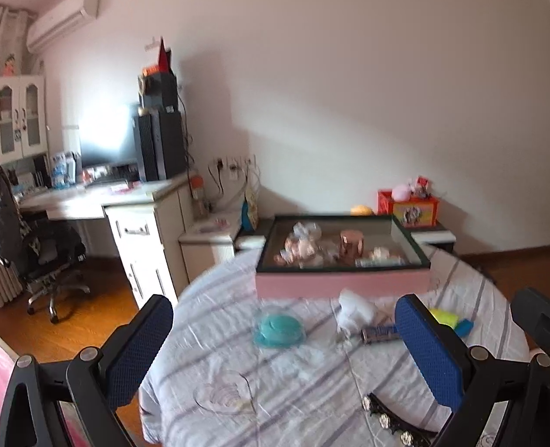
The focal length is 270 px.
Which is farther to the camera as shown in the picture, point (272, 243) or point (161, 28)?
point (161, 28)

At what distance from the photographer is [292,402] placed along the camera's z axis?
23.4 centimetres

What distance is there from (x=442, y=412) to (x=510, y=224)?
6.958ft

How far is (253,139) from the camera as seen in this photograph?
1482mm

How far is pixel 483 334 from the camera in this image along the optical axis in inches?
10.43

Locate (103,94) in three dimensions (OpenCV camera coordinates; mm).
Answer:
(-1204, -893, 1436)

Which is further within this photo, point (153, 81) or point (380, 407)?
point (153, 81)

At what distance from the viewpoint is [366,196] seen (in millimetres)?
1536

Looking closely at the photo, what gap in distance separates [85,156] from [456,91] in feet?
8.045

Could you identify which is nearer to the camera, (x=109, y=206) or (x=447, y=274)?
(x=447, y=274)

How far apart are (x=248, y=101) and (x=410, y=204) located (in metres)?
1.070

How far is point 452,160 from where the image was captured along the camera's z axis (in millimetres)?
1403

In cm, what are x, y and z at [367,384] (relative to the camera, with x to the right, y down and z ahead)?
(10.0, 17.8, 24.5)

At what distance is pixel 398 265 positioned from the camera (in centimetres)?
37.0

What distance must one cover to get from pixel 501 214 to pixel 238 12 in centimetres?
226.2

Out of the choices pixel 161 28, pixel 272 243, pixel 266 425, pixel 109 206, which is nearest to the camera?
pixel 266 425

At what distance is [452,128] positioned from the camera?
1335 mm

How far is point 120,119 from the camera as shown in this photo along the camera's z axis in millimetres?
1356

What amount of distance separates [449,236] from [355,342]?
1240 mm

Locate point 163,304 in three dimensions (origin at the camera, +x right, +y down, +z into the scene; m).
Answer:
(-0.045, 0.032, 0.097)

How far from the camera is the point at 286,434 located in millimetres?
196

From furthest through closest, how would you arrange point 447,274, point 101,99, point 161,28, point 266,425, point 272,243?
point 101,99
point 161,28
point 272,243
point 447,274
point 266,425

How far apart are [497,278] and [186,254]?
80.28 inches
